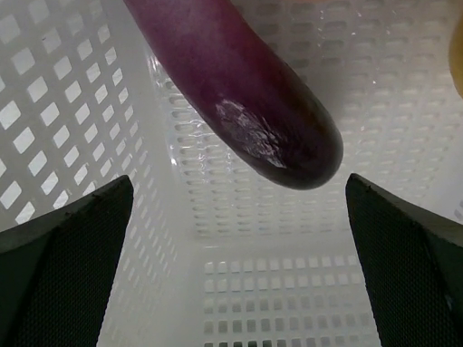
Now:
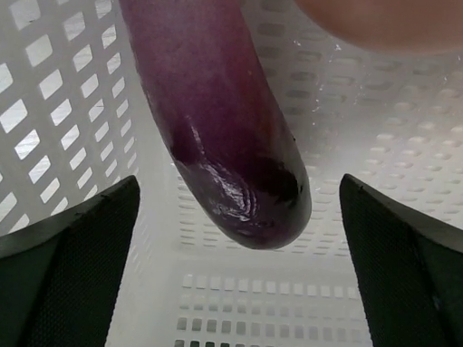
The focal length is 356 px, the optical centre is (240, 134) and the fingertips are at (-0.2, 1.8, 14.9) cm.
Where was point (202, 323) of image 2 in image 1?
[227, 307]
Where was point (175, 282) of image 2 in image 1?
[196, 273]
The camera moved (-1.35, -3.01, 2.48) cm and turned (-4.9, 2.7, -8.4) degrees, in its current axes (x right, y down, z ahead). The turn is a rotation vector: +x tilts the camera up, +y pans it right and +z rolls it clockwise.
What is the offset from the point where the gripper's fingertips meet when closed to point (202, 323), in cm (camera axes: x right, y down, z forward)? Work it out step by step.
Same point in image 1: (227, 307)
Lens distortion: small
Without the rotation = (227, 307) rotated by (4.9, -2.7, 8.4) degrees = (189, 267)
Disparity in y = 267 - 323 = -56 px
Pixels from centre = 267 - 134 = 133 px
Depth = (focal length · move down - pixels from centre · move ahead) / disparity = (356 · (-3.01) - 133 · 2.48) / (-56) = (-1071.56 - 329.84) / (-56) = -1401.4 / (-56) = 25.0 cm
Right of the camera ≈ -2.7 cm
Down from the camera ≈ 13.5 cm
Offset = (right, down, depth) - fingertips = (-2.7, 13.5, 25.0) - (-0.2, 1.8, 14.9) = (-2.5, 11.7, 10.1) cm
Between the fingers? no
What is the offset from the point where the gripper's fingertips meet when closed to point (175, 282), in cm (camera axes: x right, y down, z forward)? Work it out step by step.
Same point in image 1: (196, 273)
Lens distortion: small
Without the rotation = (196, 273) rotated by (4.9, -2.7, 8.4) degrees = (163, 231)
Disparity in y = 231 - 282 = -51 px
Pixels from centre = 231 - 134 = 97 px
Depth = (focal length · move down - pixels from centre · move ahead) / disparity = (356 · (-3.01) - 97 · 2.48) / (-51) = (-1071.56 - 240.56) / (-51) = -1312.12 / (-51) = 25.7 cm
Right of the camera = (x - centre x) · depth / focal length = (175 - 240) · 25.7 / 356 = -4.7 cm
Down from the camera = (y - centre y) · depth / focal length = (282 - 134) · 25.7 / 356 = 10.7 cm
Offset = (right, down, depth) - fingertips = (-4.7, 10.7, 25.7) - (-0.2, 1.8, 14.9) = (-4.5, 8.9, 10.8) cm
Between the fingers? no
